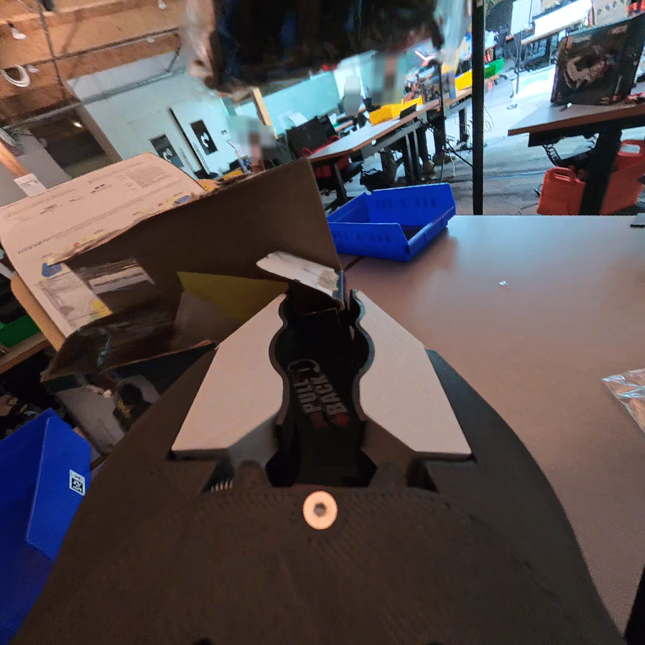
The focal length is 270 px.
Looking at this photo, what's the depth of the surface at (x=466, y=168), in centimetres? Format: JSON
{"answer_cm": 309.1}
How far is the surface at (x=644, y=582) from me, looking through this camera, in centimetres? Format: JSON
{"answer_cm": 20.0}
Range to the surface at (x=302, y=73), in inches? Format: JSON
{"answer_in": 5.7}
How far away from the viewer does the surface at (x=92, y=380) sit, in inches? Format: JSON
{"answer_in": 6.8}
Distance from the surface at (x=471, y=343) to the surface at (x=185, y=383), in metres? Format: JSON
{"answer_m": 0.426}
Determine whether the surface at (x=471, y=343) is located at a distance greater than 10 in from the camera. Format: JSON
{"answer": true}
